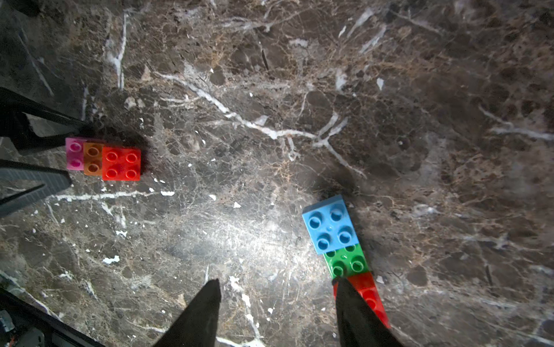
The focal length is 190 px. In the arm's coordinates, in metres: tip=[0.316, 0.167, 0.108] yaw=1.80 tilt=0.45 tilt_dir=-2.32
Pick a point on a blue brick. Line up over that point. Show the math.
Blue brick: at (326, 216)
Going straight down, the gripper lands at: (301, 224)
Gap right in the image ~ 0.023 m
Gap up in the image ~ 0.020 m
Image right, in the arm's axes = (cos(yaw), sin(yaw)) = (cos(1.80), sin(1.80)) = (-0.227, 0.974)
Image up, in the arm's axes = (-sin(yaw), cos(yaw)) = (-0.974, -0.227)
Move = gap right * image right + gap up * image up = 0.023 * (-0.227, 0.974) + 0.020 * (-0.974, -0.227) = (-0.025, 0.018) m
Goal = tip + move = (0.316, 0.167) + (-0.025, 0.018) = (0.291, 0.185) m
Distance to move = sqrt((-0.025)**2 + 0.018**2) = 0.031 m
Lined up already (within 0.02 m)? 0.031 >= 0.02, so no
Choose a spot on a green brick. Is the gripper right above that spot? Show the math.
Green brick: at (347, 263)
Going straight down, the gripper lands at: (301, 224)
Gap right in the image ~ 0.041 m
Gap up in the image ~ -0.022 m
Image right, in the arm's axes = (cos(yaw), sin(yaw)) = (cos(1.80), sin(1.80)) = (-0.227, 0.974)
Image up, in the arm's axes = (-sin(yaw), cos(yaw)) = (-0.974, -0.227)
Move = gap right * image right + gap up * image up = 0.041 * (-0.227, 0.974) + (-0.022) * (-0.974, -0.227) = (0.012, 0.045) m
Goal = tip + move = (0.316, 0.167) + (0.012, 0.045) = (0.328, 0.212) m
Distance to move = sqrt(0.012**2 + 0.045**2) = 0.047 m
Lined up (within 0.02 m)? 0.047 >= 0.02, so no
